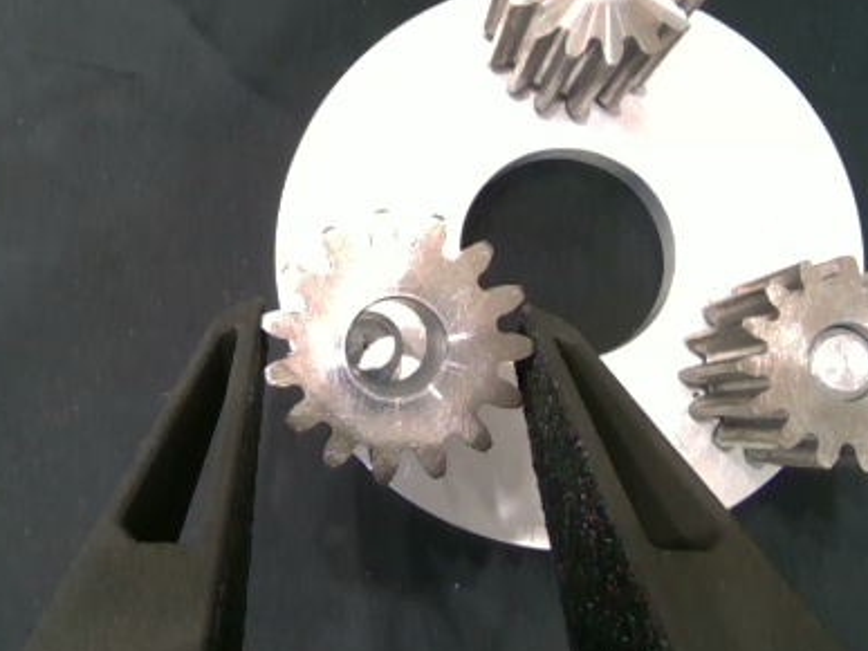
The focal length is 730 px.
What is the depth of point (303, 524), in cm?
17.7
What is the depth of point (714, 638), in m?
0.068
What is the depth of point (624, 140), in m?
0.175
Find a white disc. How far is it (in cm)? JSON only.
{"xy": [716, 144], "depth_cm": 17.4}
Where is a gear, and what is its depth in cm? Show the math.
Position in the image: (815, 376)
Edge pixels: (815, 465), (825, 263)
Apparent size = sqrt((825 - 815)^2 + (465 - 263)^2) = 202 px
True size: about 4.1 cm
Distance from the camera = focal length * true size / apparent size = 730 * 4.1 / 202 = 14.8 cm
